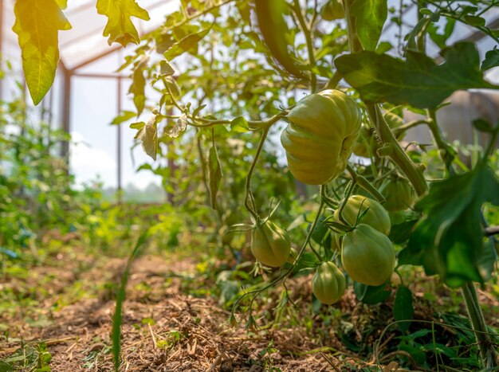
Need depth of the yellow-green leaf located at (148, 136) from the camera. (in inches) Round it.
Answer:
23 in
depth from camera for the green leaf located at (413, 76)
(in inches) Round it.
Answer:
18 in
